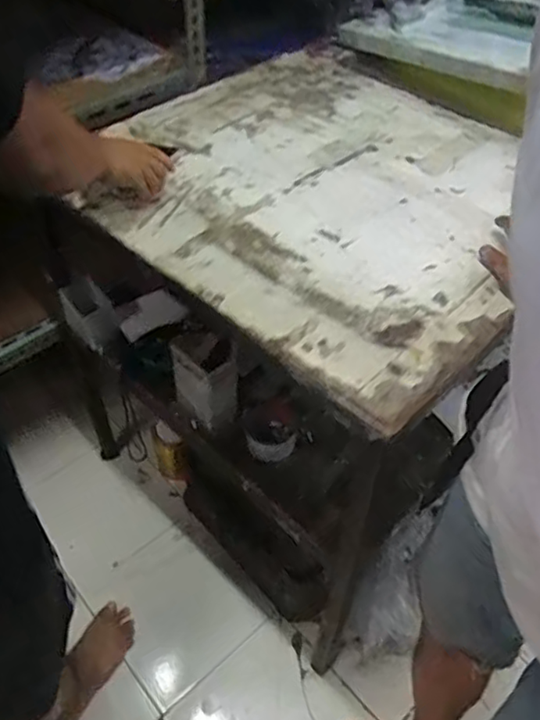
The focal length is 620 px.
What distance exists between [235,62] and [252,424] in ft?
2.34

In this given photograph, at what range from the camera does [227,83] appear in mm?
1118

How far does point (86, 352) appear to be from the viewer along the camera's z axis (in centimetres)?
129.6

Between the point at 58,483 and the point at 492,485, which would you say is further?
the point at 58,483

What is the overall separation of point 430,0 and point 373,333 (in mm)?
961

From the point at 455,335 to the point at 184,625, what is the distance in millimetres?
873

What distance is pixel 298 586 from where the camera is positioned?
1.22 m

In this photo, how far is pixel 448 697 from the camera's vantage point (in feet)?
2.92

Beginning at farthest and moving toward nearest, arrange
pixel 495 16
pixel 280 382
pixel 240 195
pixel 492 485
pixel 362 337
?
pixel 495 16 > pixel 280 382 > pixel 240 195 > pixel 362 337 > pixel 492 485

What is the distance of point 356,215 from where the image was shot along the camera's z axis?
866 mm

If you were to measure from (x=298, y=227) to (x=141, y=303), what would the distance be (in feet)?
1.42

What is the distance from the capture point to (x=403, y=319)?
728mm

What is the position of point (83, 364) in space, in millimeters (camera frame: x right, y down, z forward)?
(-403, 10, 1325)

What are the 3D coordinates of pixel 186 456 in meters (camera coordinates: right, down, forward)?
(-0.170, 0.195, 1.247)

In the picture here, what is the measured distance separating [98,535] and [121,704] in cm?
34.5

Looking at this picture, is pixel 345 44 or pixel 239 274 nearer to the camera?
pixel 239 274

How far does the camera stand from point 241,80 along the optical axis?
113.8cm

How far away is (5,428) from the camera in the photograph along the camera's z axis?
1301 millimetres

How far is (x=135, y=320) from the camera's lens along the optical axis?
1160mm

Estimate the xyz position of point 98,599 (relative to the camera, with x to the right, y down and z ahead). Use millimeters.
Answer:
(-355, 493, 1265)

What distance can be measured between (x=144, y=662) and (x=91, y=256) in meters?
0.79

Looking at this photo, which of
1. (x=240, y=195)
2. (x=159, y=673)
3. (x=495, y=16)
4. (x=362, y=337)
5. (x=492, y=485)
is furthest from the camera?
(x=495, y=16)

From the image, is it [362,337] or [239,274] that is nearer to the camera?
[362,337]
